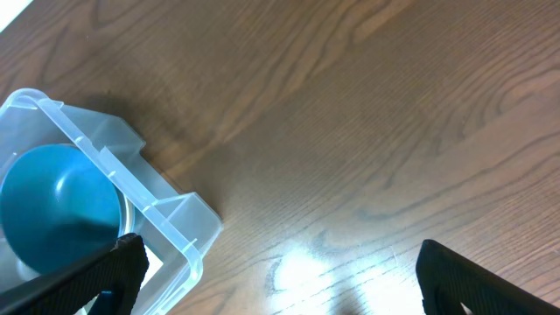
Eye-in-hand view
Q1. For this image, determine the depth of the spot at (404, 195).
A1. ~37.0 cm

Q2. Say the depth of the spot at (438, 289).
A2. ~8.1 cm

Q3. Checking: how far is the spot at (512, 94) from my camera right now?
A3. ~34.1 cm

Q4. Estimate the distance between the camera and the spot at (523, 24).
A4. ~33.4 cm

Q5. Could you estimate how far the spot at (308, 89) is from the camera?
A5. ~37.8 cm

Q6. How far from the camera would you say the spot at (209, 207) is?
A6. ~41.1 cm

